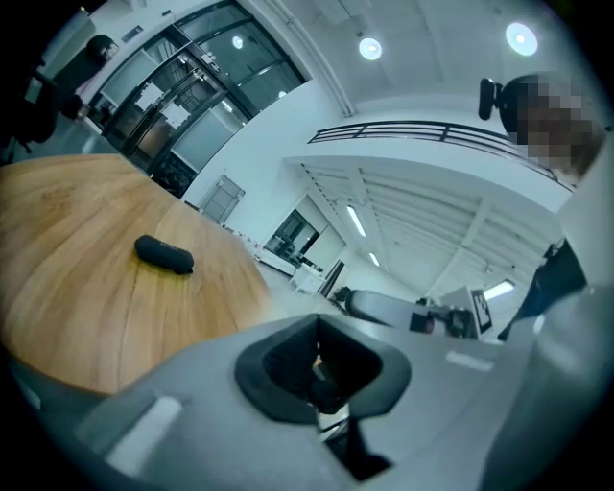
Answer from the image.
1. How far back from the lens is the surface at (304, 183)?
3.73 m
2. Not the pixel distance, the real one: how far is the surface at (224, 157) from the surface at (304, 183)?
2.04 m
3. What's the depth to the surface at (246, 145)?
2.56 m
4. What's the camera depth reading for the surface at (277, 290)?
3.27 m
5. How far away from the viewer does the surface at (194, 289) sit?
0.30 m
6. Please tell me the depth of the surface at (224, 157) as seen from the camera.
2.45 m
